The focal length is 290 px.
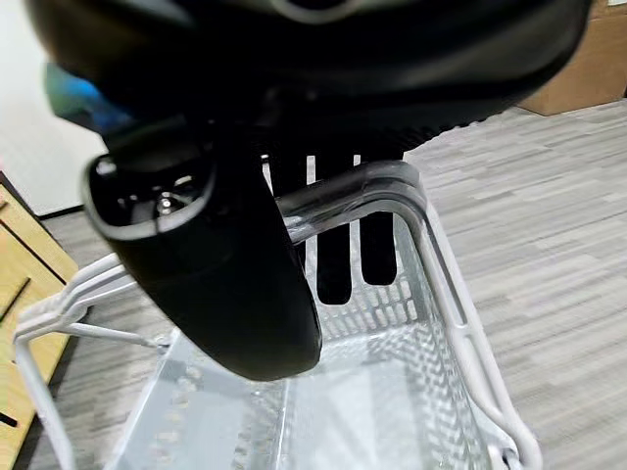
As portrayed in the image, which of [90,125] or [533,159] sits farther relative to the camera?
[533,159]

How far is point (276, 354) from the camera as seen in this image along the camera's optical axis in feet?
0.248

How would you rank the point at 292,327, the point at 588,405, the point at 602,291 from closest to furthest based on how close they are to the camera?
the point at 292,327 < the point at 588,405 < the point at 602,291

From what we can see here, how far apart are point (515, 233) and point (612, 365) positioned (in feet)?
1.626

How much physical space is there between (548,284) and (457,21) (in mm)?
1030

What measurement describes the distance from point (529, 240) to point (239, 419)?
1047mm

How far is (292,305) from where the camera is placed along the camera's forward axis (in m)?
0.068

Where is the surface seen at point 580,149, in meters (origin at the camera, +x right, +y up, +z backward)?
(1.247, 0.438, -1.372)

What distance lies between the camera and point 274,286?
0.062 metres

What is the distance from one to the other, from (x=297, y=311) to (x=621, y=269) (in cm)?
114.5

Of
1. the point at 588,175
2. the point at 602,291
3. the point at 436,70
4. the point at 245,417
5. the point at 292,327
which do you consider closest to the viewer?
the point at 436,70

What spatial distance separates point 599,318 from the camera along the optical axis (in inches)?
28.43

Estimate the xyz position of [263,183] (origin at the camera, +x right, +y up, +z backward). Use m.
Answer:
(-0.010, 0.012, -0.059)

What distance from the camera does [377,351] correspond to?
17.15 inches

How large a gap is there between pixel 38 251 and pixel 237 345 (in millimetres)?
1210

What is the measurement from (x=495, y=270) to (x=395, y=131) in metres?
1.021

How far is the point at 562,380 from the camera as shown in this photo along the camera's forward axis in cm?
63.1

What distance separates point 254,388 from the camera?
1.256 ft

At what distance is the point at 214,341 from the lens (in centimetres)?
6.6

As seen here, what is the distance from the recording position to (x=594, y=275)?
0.823 m

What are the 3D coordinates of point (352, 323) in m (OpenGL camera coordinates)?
(0.062, -0.124, -0.459)

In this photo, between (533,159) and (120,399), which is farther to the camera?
(533,159)

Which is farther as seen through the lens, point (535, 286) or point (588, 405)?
point (535, 286)
